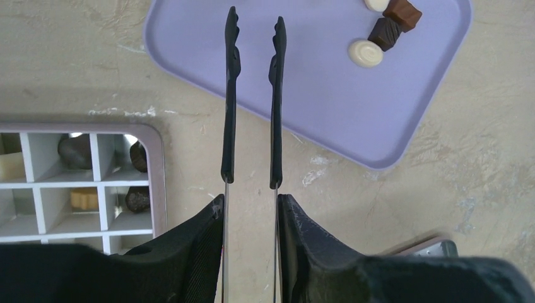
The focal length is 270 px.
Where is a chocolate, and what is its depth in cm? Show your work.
Position in the image: (385, 34)
Edges: (374, 27), (396, 40)
Apparent span = √((396 − 374)² + (40 − 27)²) = 26 px
Physical span ≈ 2.7 cm
Depth = focal length × physical span / apparent span = 270 × 2.7 / 26 = 28.0 cm
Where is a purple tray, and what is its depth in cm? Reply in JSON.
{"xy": [353, 106], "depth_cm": 30.8}
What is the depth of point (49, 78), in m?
0.25
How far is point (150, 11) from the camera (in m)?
0.24
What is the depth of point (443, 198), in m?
0.36
